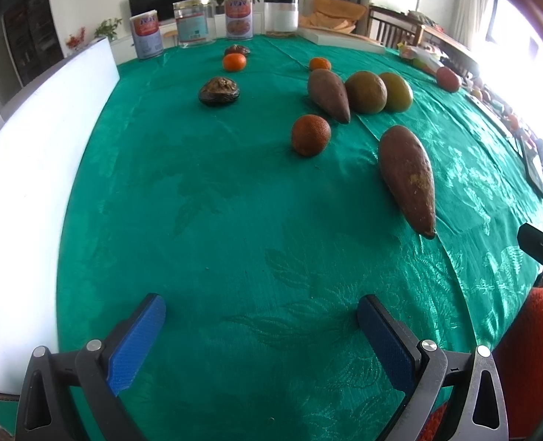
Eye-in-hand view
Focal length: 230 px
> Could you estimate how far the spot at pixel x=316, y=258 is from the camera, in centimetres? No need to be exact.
12 cm.
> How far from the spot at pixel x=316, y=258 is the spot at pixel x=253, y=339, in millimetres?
55 mm.
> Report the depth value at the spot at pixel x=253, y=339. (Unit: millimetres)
99 mm.
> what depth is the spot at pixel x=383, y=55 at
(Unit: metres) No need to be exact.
0.42 m.
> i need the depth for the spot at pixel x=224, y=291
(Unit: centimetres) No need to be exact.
11 cm.
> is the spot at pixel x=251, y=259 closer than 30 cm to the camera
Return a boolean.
True
